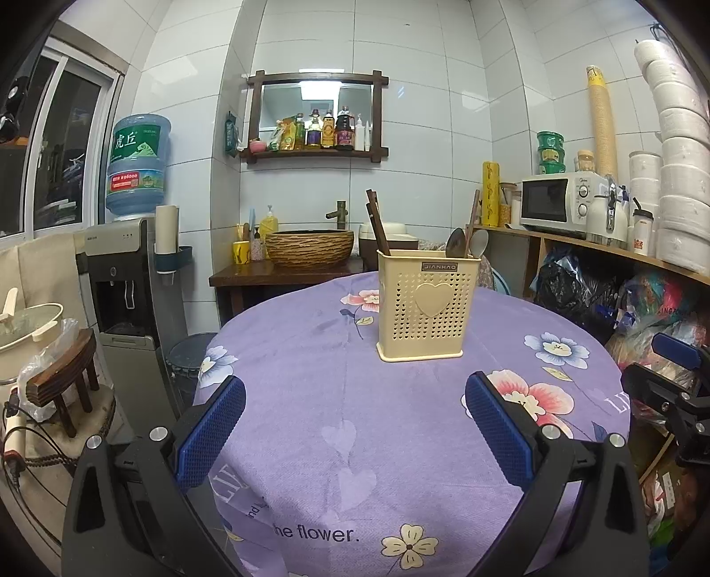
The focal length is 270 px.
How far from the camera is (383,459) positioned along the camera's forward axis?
21.5 centimetres

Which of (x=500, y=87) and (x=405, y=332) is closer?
(x=405, y=332)

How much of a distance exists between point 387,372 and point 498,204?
1.290 m

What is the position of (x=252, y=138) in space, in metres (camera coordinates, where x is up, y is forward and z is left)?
(0.840, 1.180, 0.542)

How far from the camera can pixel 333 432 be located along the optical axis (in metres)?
0.249

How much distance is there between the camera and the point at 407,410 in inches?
11.14

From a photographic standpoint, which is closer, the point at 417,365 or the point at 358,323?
the point at 417,365

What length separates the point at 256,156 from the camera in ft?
3.865

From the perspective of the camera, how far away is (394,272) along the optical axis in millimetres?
346

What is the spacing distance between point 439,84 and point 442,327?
1.618m

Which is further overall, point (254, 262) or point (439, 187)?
point (439, 187)

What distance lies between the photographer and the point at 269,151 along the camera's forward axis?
1.163 metres

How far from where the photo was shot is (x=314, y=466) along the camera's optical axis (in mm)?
204

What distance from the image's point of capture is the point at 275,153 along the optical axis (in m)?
1.173

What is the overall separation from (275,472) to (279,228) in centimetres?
132.1

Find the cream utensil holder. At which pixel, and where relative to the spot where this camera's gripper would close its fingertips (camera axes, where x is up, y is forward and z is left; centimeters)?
(426, 304), offset (2.6, 23.3, -9.7)

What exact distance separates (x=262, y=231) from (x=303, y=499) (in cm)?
128.8

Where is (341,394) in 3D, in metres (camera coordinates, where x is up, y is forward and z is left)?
(-0.115, 0.310, 0.017)
